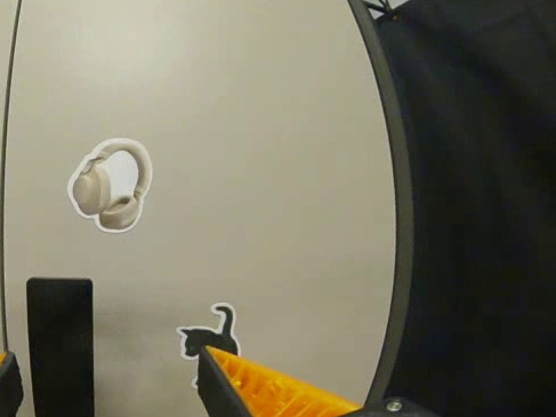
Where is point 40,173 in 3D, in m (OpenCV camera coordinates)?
(-0.123, -0.021, 0.160)

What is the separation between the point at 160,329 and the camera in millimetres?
186

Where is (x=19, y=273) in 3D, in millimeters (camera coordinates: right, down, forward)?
(-130, 42, 153)

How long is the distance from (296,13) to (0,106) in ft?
0.744

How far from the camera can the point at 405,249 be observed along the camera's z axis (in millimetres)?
268

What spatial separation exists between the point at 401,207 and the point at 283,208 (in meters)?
0.102

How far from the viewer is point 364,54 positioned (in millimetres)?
272

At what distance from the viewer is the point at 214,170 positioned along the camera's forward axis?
20.5cm

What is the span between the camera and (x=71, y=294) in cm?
13.5

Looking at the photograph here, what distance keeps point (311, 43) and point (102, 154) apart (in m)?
0.179

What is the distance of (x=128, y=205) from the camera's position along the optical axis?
0.182m

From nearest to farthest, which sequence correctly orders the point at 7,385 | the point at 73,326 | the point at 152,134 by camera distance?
the point at 7,385 < the point at 73,326 < the point at 152,134

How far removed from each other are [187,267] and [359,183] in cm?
13.3

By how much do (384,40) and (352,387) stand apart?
4.036ft

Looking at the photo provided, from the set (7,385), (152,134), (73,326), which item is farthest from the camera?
(152,134)

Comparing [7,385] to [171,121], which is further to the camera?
[171,121]

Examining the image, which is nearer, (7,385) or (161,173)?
(7,385)

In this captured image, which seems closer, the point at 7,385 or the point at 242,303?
the point at 7,385

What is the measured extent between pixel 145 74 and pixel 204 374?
0.185 metres

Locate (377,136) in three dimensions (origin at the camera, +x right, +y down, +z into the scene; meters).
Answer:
(0.079, -0.056, 0.264)

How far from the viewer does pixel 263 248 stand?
21.6 centimetres

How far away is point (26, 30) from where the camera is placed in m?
0.159

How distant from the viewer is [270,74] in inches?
9.03
